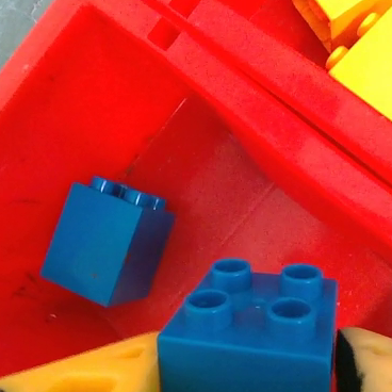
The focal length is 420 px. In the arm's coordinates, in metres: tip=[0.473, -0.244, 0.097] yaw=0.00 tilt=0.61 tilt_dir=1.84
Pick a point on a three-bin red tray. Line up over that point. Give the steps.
Three-bin red tray: at (336, 176)
Spot straight below the gripper: (250, 353)
Error right in the image ≈ 0.020 m
Error up in the image ≈ 0.039 m
Image right, in the arm's axes = (cos(yaw), sin(yaw)) = (cos(0.00), sin(0.00)) = (1.000, 0.000)
Image up, in the arm's axes = (-sin(yaw), cos(yaw)) = (0.000, 1.000)
Move = error right × image right + error up × image up = 0.020 × (1.000, 0.000) + 0.039 × (0.000, 1.000) = (0.020, 0.039) m
New position = tip + move = (0.473, -0.244) + (0.020, 0.039) = (0.493, -0.205) m
Length of the move = √(0.020² + 0.039²) = 0.044 m
Lined up before the move (within 0.02 m)? 0.044 ≥ 0.02, so no
